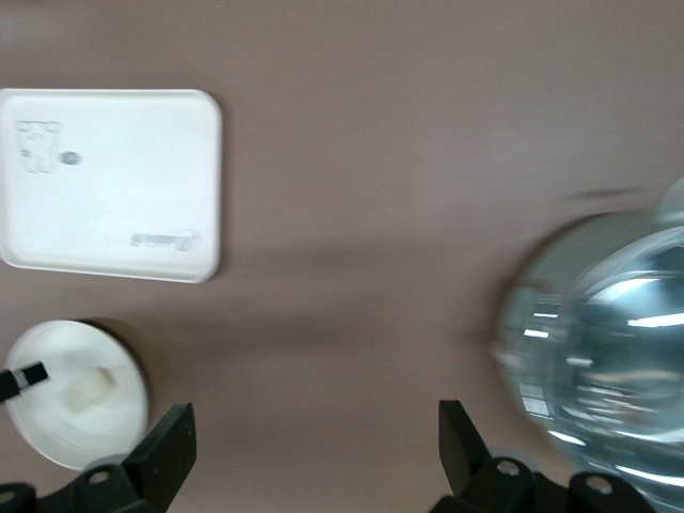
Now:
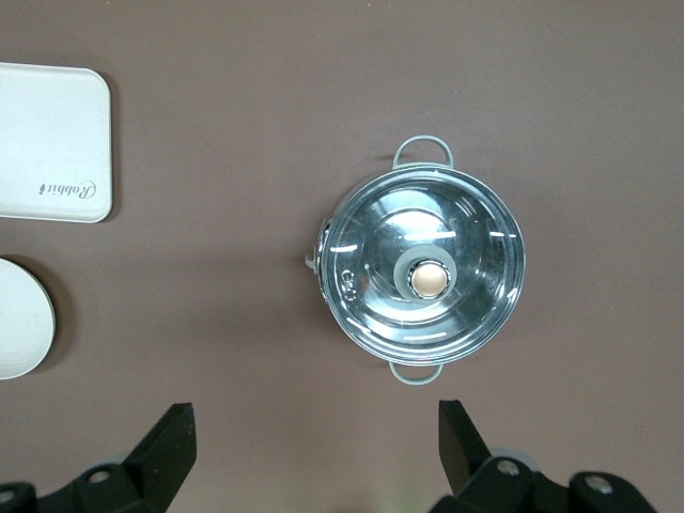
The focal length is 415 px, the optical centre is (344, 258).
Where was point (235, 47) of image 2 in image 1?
[385, 49]
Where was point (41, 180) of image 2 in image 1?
[135, 228]
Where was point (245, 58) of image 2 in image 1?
[398, 63]
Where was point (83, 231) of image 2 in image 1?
[182, 292]
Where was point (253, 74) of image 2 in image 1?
[409, 84]
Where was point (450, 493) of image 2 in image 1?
on the gripper
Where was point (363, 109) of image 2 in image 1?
[568, 126]
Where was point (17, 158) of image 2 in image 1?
[109, 203]
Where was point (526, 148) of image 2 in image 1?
out of view
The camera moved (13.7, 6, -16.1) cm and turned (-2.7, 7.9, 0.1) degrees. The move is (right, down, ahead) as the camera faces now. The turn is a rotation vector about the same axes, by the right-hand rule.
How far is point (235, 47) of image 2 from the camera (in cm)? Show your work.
In image 1: (385, 49)
Lens distortion: small
Corrected for the turn = (385, 49) rotated by (2.7, -7.9, -0.1) degrees = (328, 25)
Shift in x = 328 - 235 = 93 px
Pixels from centre = 328 - 344 = -16 px
Depth = (focal length × move right - pixels from centre × move ahead) / shift = (415 × 13.7 - (-16) × (-16.1)) / 93 = (5685.5 - 257.6) / 93 = 5427.9 / 93 = 58.4 cm
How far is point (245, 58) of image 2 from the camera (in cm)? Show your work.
In image 1: (398, 63)
Lens distortion: small
Corrected for the turn = (398, 63) rotated by (2.7, -7.9, -0.1) degrees = (341, 40)
Shift in x = 341 - 245 = 96 px
Pixels from centre = 341 - 344 = -3 px
Depth = (focal length × move right - pixels from centre × move ahead) / shift = (415 × 13.7 - (-3) × (-16.1)) / 96 = (5685.5 - 48.3) / 96 = 5637.2 / 96 = 58.7 cm
